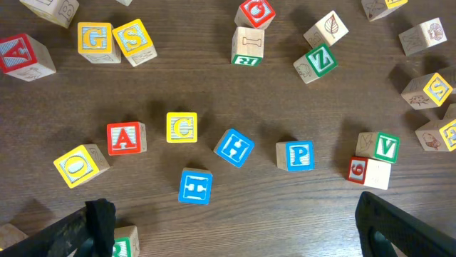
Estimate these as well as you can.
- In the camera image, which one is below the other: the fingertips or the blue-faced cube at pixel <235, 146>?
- the fingertips
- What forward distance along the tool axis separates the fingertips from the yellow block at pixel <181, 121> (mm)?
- roughly 139 mm
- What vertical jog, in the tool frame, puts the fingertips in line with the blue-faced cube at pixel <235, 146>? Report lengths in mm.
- down 48 mm
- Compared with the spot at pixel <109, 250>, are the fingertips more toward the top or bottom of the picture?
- top
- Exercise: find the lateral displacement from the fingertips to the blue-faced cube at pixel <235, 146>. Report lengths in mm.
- right 8 mm
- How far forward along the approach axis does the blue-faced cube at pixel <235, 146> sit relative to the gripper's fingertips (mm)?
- roughly 134 mm
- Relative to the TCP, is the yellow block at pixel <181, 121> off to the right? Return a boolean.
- false
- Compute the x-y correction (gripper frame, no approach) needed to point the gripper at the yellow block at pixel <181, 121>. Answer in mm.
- left 46 mm / down 22 mm
